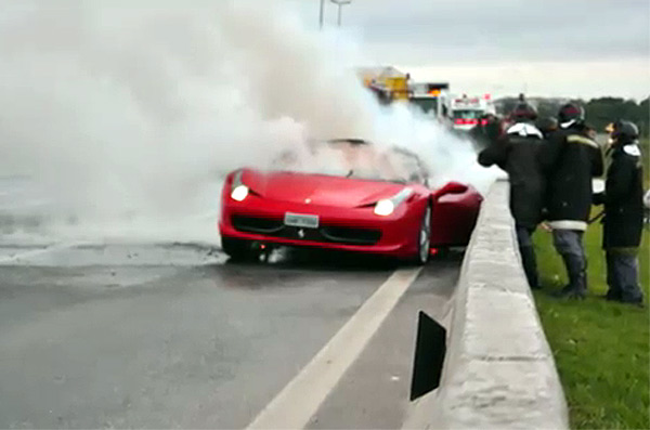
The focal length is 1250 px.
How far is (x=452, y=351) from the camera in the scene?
173 inches

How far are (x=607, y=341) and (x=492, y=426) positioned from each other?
24.4 ft

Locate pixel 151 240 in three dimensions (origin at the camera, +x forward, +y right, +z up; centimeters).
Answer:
(1426, -199, -30)

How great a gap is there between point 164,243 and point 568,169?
4723 mm

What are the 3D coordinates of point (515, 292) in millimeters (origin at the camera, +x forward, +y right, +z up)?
(5523, 841, -345)

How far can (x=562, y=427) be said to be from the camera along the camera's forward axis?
9.49ft

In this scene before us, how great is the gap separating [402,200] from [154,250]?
9.01 ft

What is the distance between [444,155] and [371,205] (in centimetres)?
577

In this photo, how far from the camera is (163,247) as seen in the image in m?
13.7

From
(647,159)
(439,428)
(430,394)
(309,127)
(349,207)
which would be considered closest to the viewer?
(439,428)

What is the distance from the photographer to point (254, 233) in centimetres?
1255

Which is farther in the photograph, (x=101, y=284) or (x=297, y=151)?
(x=297, y=151)

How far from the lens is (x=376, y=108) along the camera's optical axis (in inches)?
881

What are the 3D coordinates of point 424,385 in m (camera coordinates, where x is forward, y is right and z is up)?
(5.08, 0.40, -0.69)

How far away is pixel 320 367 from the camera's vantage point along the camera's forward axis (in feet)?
24.4

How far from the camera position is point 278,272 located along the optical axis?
1209 centimetres

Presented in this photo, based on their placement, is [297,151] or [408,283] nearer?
[408,283]

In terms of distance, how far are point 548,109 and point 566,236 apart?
4.52 meters

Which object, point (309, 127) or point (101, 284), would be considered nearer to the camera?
point (101, 284)

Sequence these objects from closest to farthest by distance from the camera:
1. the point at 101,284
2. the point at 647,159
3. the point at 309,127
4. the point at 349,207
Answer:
the point at 101,284
the point at 349,207
the point at 309,127
the point at 647,159

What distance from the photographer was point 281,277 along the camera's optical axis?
11.7m

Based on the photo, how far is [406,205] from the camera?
1271 centimetres

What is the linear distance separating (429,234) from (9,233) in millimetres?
4820
